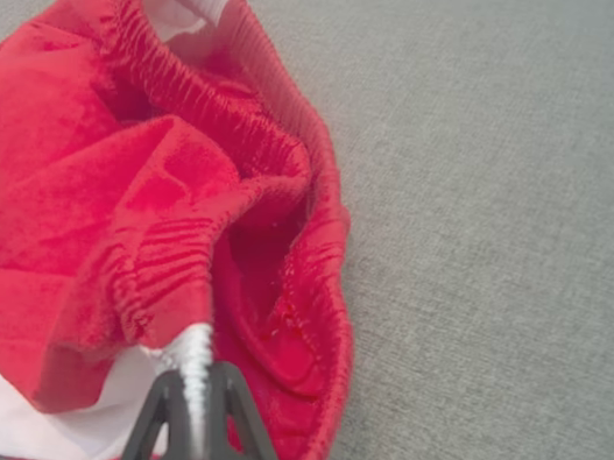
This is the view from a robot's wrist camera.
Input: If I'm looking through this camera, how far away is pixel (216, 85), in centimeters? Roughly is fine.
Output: Its depth is about 18 centimeters.
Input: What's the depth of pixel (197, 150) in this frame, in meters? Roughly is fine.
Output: Roughly 0.15 meters from the viewpoint.
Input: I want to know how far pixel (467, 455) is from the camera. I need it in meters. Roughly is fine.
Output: Roughly 0.15 meters.
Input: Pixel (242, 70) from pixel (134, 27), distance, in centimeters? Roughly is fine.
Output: Around 4 centimeters, point to point.
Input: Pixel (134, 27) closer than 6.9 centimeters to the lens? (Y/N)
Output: N
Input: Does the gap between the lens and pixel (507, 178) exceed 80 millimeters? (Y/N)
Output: Y
